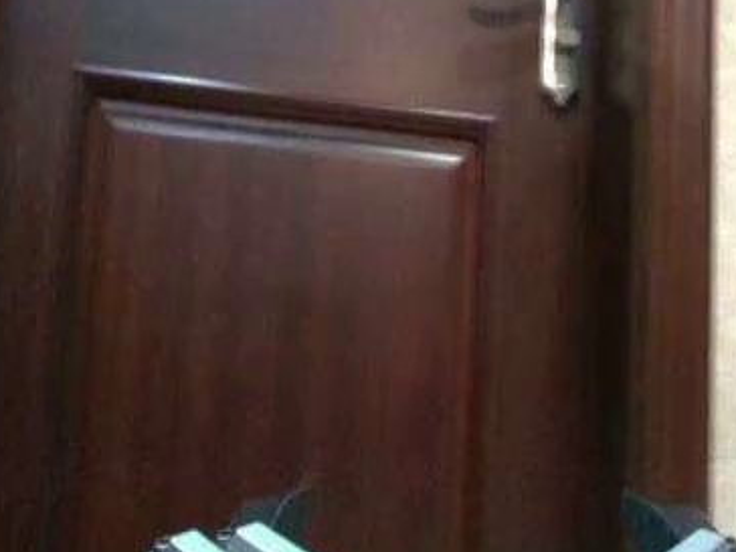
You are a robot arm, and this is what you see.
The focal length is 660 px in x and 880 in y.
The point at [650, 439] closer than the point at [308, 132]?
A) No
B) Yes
B
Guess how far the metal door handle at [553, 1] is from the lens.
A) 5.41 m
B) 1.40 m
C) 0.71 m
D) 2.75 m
C
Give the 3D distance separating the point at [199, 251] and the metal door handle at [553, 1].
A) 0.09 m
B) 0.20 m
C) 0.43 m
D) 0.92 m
C
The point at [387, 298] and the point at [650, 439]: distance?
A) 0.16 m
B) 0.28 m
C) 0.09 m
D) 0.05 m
B
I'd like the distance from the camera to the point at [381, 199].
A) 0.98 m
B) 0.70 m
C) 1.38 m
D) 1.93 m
B
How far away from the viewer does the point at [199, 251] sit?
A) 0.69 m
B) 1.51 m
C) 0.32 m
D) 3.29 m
A
